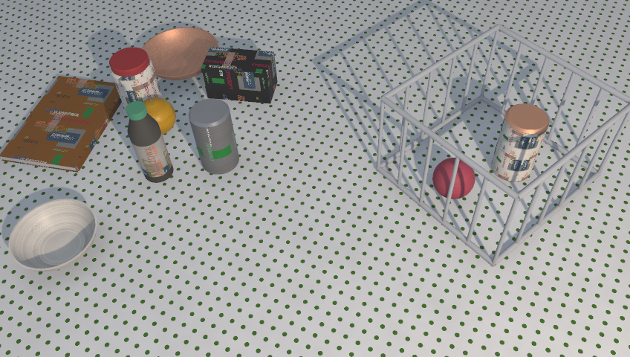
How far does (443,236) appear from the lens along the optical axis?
0.920 meters

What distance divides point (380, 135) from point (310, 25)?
442 mm

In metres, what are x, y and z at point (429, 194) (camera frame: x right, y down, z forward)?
(0.189, 0.026, 0.974)

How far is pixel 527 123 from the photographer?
899 mm

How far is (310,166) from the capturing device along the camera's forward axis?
1.022 meters

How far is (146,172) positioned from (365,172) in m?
0.370

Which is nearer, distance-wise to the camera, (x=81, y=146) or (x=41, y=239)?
(x=41, y=239)

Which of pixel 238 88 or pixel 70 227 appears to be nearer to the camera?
pixel 70 227

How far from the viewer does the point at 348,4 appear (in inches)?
52.17

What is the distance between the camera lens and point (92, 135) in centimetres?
107.2

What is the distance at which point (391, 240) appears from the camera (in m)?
0.919

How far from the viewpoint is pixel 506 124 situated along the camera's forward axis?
2.994 feet

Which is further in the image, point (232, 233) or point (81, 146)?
point (81, 146)

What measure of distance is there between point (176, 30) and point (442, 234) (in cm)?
69.8

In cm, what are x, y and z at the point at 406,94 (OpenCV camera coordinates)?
(14.2, -13.1, 91.9)

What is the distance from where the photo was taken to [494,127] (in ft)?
3.496

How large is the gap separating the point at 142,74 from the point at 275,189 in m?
0.319
